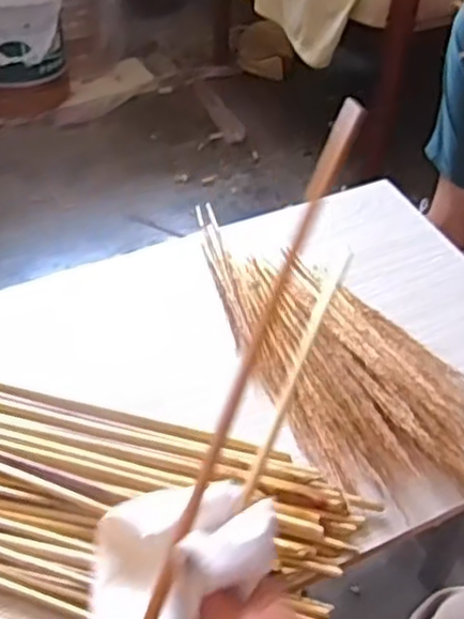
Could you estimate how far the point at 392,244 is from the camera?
0.916 meters

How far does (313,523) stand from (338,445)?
92 millimetres

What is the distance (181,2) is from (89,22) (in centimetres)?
32.4

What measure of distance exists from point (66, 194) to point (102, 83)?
39.1 cm

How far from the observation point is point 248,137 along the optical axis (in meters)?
1.543

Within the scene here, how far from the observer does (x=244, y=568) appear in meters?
0.395

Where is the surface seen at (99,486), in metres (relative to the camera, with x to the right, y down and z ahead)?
(-0.114, 0.154, 0.659)

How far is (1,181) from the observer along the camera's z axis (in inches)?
54.88

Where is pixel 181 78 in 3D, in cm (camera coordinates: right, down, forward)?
(-10.7, -48.9, 164.9)

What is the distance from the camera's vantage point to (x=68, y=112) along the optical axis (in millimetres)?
1535

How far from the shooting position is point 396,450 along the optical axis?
66.4 cm

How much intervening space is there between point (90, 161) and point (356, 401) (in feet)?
2.863

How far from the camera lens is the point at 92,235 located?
1.322 meters

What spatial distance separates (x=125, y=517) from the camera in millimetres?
413

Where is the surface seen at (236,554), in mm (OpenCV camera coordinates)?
(3, 127, 392)

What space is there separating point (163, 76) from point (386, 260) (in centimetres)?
94.8

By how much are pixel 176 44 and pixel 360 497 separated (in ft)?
4.412

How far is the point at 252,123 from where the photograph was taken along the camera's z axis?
156.4cm
